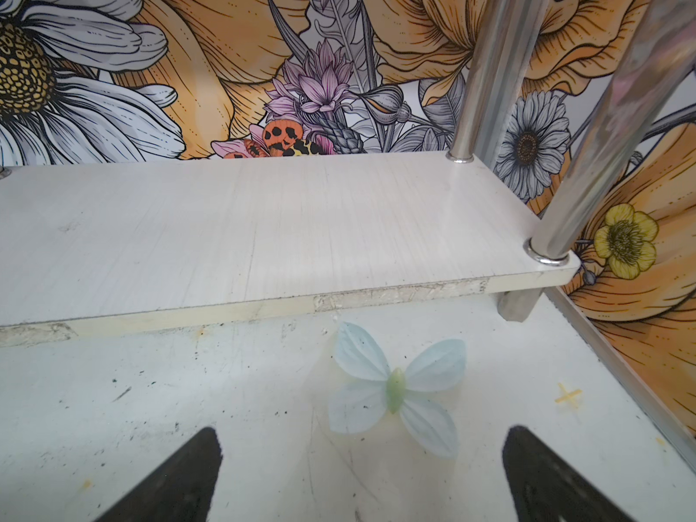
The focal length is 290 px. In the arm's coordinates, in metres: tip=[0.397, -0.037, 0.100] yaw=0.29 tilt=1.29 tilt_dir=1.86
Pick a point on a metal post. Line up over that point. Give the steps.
Metal post: at (679, 24)
Where the gripper would land: (361, 513)
Error right in the picture ~ 0.142 m
Error up in the picture ~ 0.136 m
Picture right, in the arm's axes = (cos(yaw), sin(yaw)) = (cos(0.29), sin(0.29)) = (0.958, 0.286)
Picture up, in the arm's axes = (-sin(yaw), cos(yaw)) = (-0.286, 0.958)
Move = error right * picture right + error up * picture up = 0.142 * (0.958, 0.286) + 0.136 * (-0.286, 0.958) = (0.097, 0.171) m
Goal = tip + move = (0.397, -0.037) + (0.097, 0.171) = (0.494, 0.134) m
Length of the move = sqrt(0.097**2 + 0.171**2) = 0.197 m
Already lined up (within 0.02 m)? 0.197 >= 0.02, so no
